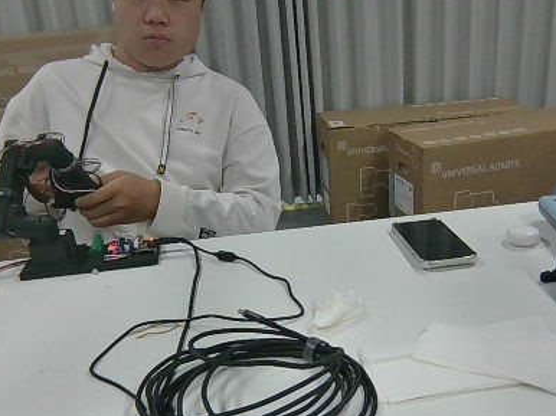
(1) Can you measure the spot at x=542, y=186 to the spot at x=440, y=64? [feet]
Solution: roughly 3.1 feet
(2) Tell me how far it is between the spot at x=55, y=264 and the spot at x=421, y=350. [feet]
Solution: roughly 1.9 feet
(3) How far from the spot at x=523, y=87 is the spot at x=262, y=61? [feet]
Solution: roughly 4.4 feet
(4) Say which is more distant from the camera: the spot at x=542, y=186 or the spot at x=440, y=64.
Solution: the spot at x=440, y=64
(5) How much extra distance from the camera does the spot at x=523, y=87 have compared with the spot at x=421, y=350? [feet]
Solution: roughly 8.9 feet
